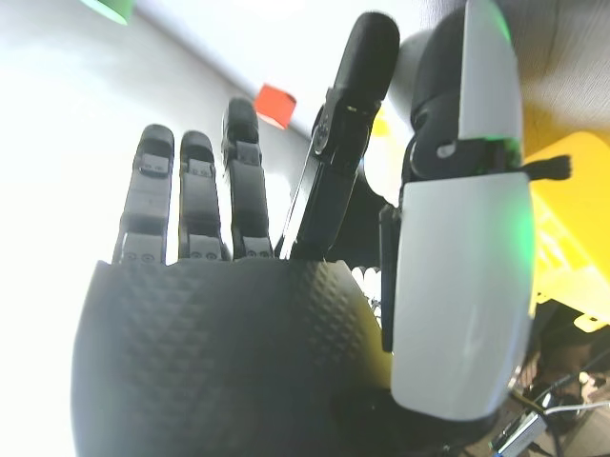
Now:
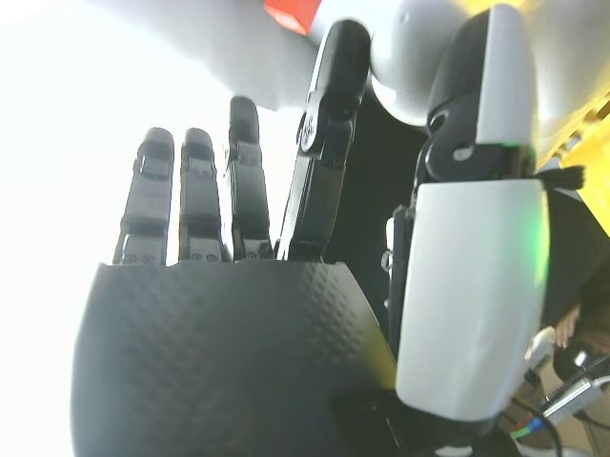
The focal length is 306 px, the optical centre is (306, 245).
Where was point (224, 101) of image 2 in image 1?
hidden
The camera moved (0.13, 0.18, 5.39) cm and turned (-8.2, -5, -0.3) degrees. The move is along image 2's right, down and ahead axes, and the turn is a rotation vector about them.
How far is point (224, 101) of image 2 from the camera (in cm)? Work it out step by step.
In image 1: hidden, so can't triangulate
Depth by eye: about 35.8 cm
